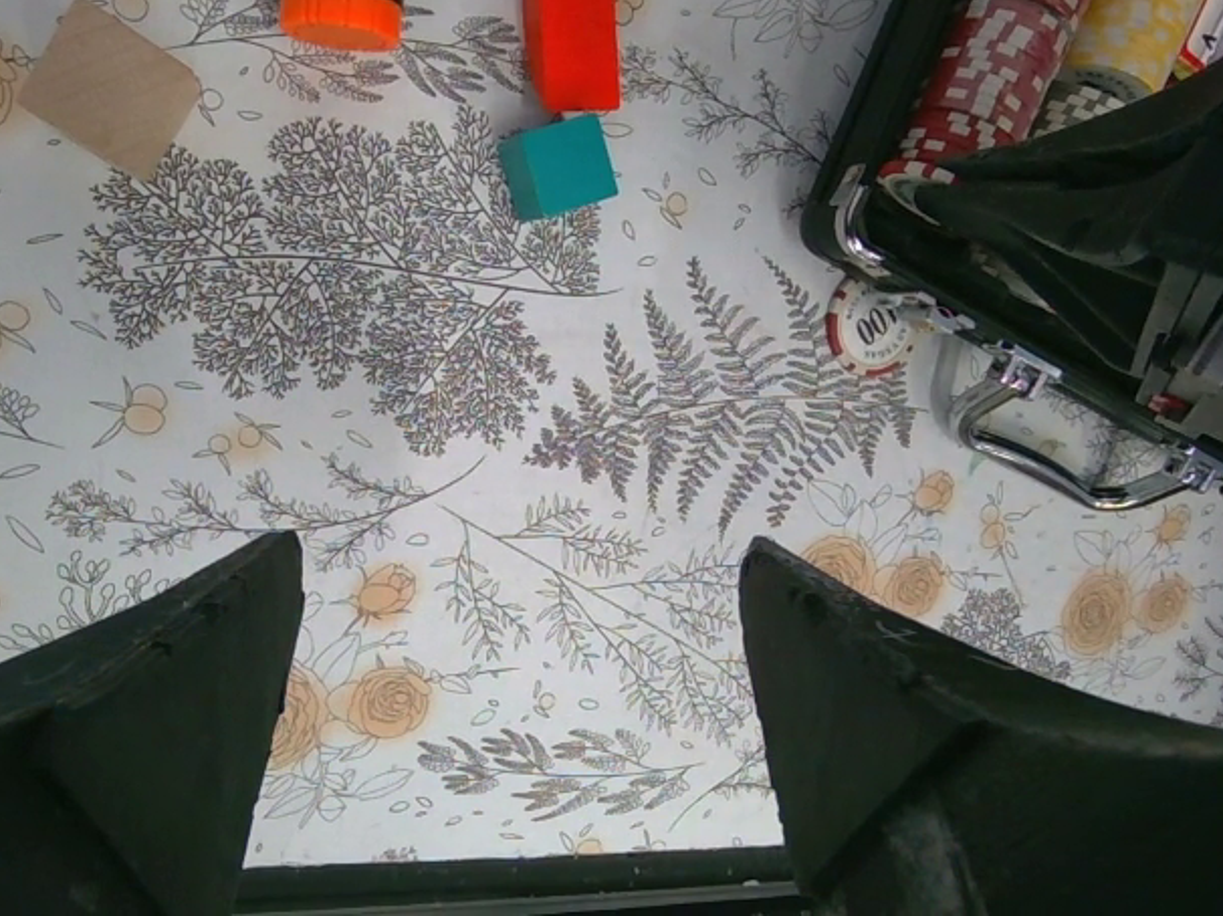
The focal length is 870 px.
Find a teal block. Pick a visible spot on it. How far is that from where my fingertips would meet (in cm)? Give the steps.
Where the fingertips would meet: at (513, 550), depth: about 14.9 cm
Teal block: at (556, 160), depth: about 25.1 cm
Ahead = object depth - fingertip depth = 25.1 - 14.9 = 10.2 cm
Right of the fingertips: about 1.1 cm
Down from the fingertips: about -10.0 cm
Distance = sqrt(ahead^2 + right^2 + down^2) = sqrt(10.2^2 + 1.1^2 + (-10.0)^2) = 14.3 cm
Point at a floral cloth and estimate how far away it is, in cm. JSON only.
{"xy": [43, 372], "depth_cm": 24.4}
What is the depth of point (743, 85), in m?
0.290
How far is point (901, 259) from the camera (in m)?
0.280
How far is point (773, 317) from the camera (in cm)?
31.0
